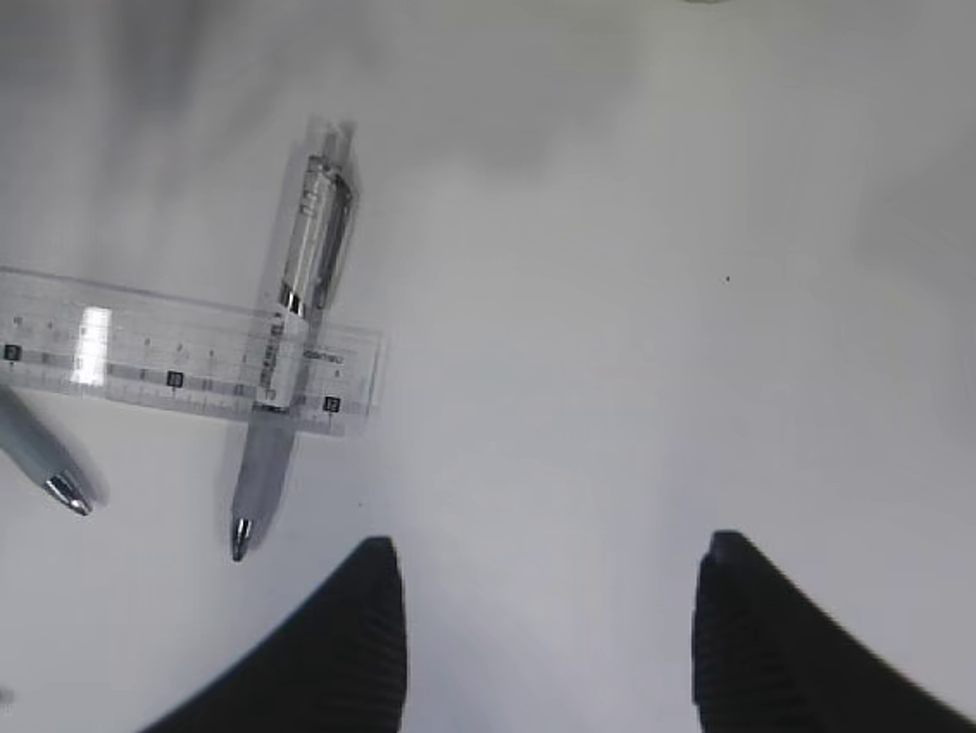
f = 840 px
[INFO] tool tip to the grey pen at (28, 444) along axis (centimeters): 15.0
[INFO] the ruler distance from lens (centimeters): 27.6
[INFO] left or right the ruler: left
[INFO] L/R offset to the grey pen at (28, 444) (centimeters): 16.7 to the left
